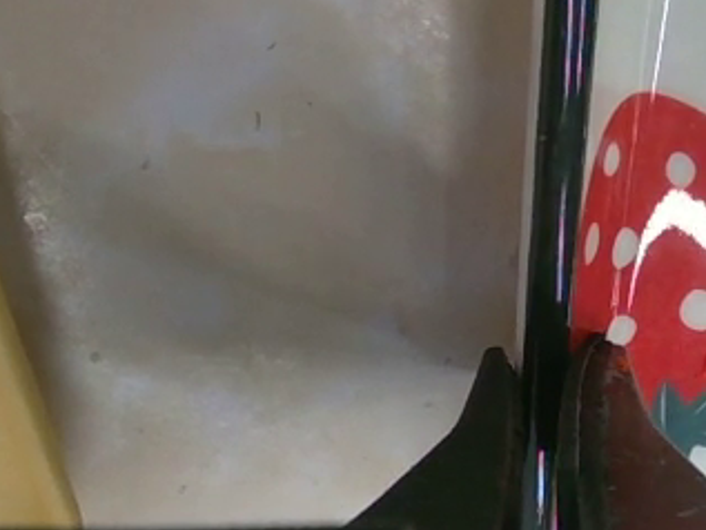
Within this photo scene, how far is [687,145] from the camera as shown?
13.8 centimetres

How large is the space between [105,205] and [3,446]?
0.036m

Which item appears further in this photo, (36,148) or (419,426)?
(419,426)

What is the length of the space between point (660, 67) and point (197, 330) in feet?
0.241

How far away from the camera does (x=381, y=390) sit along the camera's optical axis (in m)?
0.151

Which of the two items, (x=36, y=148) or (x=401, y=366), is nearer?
(x=36, y=148)

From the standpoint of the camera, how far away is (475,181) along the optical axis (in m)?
0.135

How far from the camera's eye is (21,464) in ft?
0.457

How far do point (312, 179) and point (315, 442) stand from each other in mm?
45

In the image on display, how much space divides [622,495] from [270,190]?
0.063 m

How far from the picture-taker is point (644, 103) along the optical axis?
0.132 m

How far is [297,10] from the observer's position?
118mm

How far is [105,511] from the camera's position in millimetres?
151

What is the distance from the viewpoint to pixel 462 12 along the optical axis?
0.122 m

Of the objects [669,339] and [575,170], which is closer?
[575,170]

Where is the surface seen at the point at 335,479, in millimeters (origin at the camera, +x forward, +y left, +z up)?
(158, 2, -34)

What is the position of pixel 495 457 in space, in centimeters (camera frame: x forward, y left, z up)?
(10.0, -1.5, -2.0)

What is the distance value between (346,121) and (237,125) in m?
0.013

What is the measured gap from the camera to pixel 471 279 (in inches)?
5.66

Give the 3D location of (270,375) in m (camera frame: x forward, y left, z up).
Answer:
(0.145, 0.011, -0.016)

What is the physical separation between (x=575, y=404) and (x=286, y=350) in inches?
1.74
